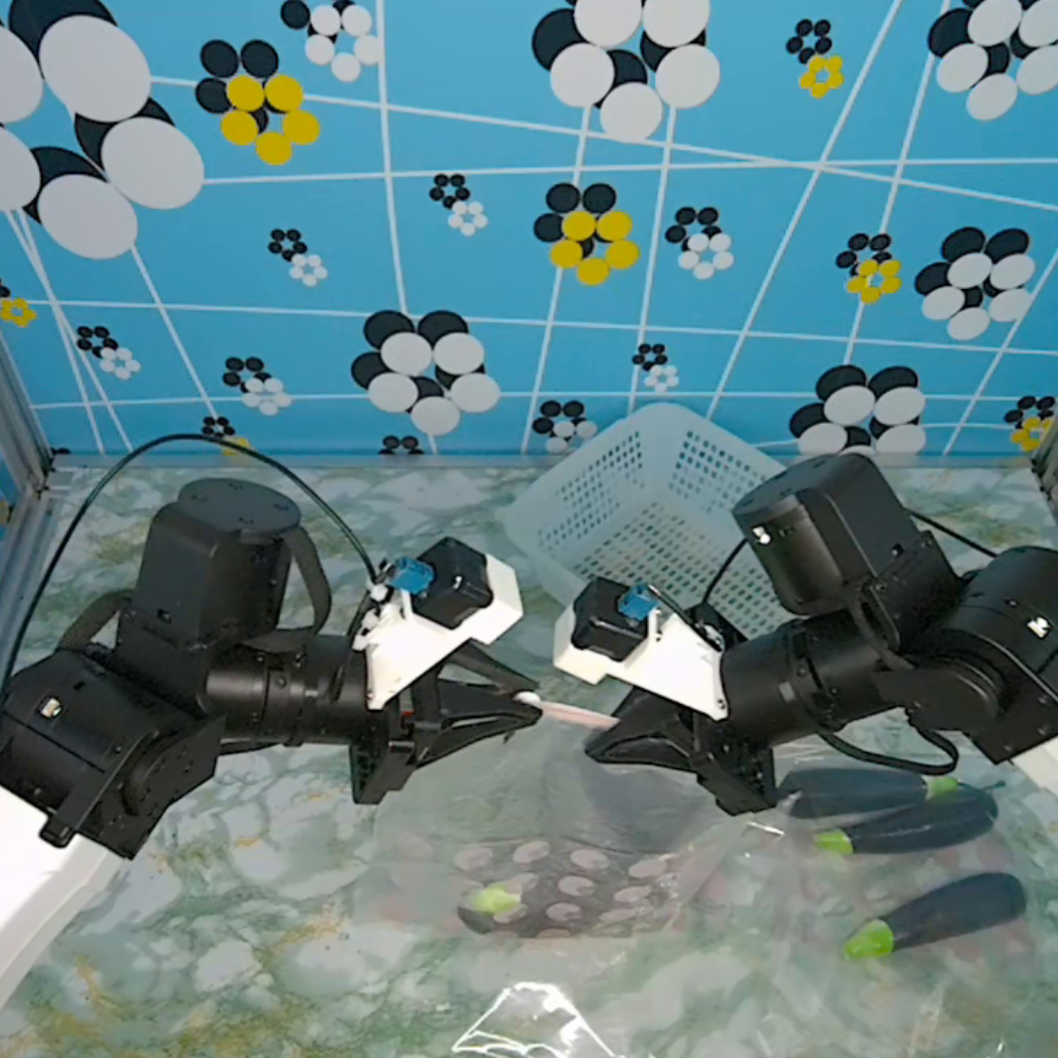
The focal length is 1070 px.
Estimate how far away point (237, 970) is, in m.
0.872
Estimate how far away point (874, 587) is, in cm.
47.7
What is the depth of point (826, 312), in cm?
112.3
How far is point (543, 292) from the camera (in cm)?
110.7
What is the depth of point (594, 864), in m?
0.722
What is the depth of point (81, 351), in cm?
115.7
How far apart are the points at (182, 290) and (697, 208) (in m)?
0.528
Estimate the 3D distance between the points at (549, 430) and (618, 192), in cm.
30.6
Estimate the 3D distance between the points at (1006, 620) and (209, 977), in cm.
69.0
